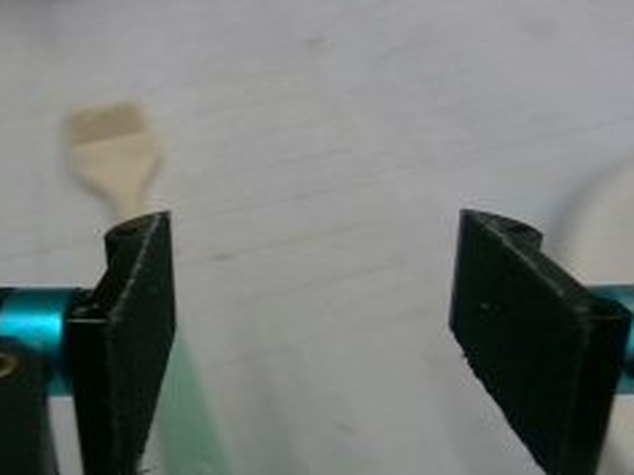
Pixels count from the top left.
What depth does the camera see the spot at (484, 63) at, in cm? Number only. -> 28.8
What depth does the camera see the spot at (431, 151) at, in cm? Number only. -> 24.2
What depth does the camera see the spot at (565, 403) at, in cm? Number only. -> 7.6
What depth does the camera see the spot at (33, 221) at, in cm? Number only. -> 19.8
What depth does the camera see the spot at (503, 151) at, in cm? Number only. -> 24.6
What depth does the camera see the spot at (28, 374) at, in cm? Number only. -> 6.1
